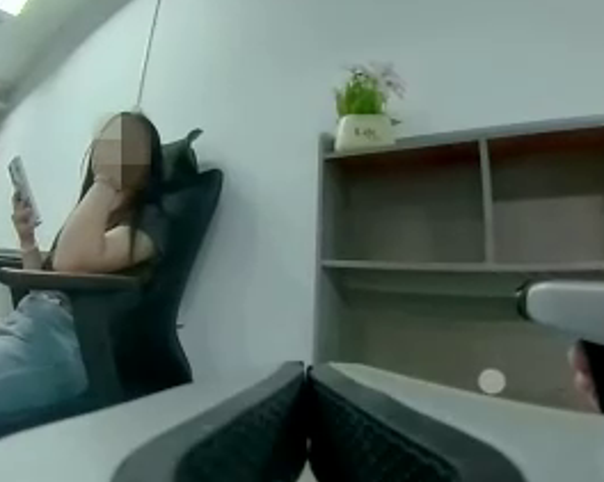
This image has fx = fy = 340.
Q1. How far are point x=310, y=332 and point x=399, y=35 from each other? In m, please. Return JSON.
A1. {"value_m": 0.773}

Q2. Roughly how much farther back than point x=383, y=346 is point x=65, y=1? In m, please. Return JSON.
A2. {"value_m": 1.284}

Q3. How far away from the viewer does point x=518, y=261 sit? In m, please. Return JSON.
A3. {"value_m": 0.591}

